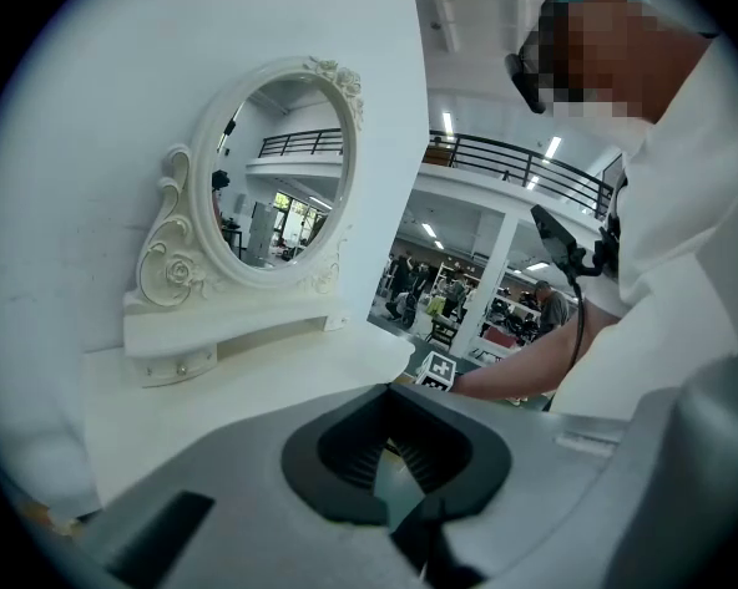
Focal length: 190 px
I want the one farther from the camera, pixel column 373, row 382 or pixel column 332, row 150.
pixel column 332, row 150
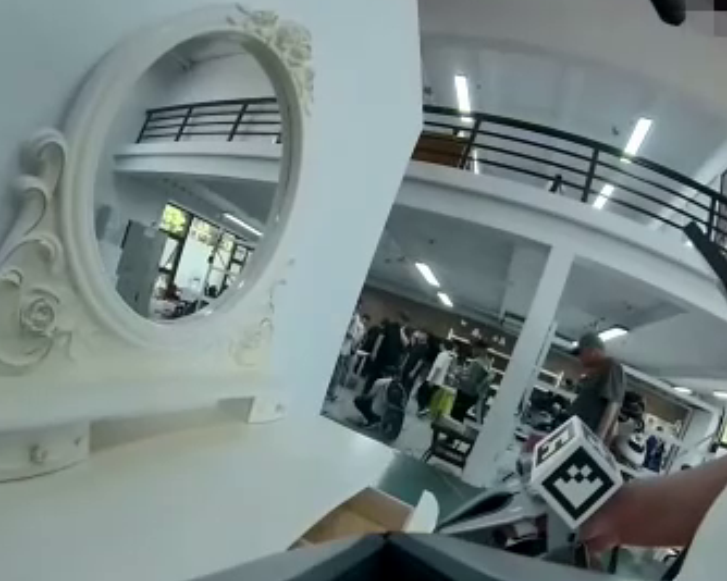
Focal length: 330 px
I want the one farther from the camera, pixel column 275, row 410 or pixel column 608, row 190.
pixel column 608, row 190
